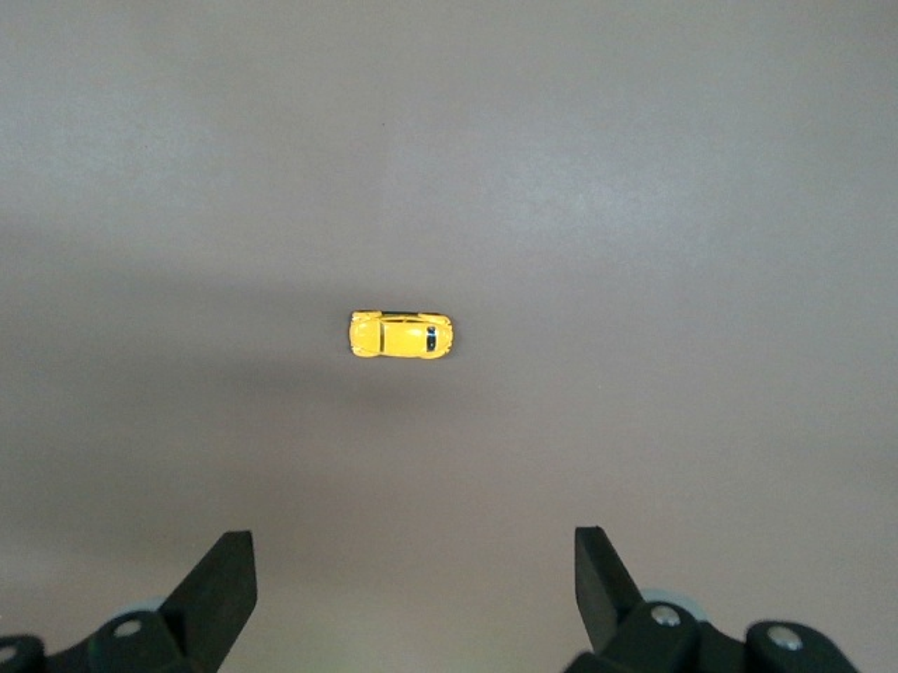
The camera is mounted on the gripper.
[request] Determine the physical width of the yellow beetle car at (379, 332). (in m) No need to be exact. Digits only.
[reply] 0.04
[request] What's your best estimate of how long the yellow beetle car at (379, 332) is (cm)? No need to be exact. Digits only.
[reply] 10
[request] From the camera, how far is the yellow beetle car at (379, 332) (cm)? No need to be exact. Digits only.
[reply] 53
